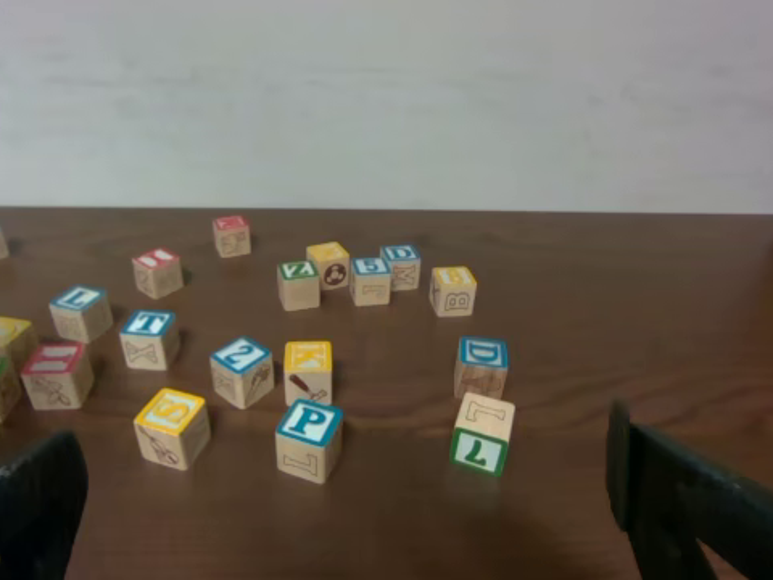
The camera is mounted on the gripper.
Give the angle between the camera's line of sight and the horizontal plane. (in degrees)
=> 32
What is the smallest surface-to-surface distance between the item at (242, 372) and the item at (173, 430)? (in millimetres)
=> 30
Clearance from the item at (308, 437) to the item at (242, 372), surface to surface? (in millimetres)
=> 43
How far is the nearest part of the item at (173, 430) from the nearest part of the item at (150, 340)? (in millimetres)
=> 59
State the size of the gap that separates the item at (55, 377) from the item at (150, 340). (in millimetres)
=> 23
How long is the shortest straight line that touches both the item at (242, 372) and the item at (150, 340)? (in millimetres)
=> 44
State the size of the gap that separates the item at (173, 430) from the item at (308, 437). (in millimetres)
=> 44
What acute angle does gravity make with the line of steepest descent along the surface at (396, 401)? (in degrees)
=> 90
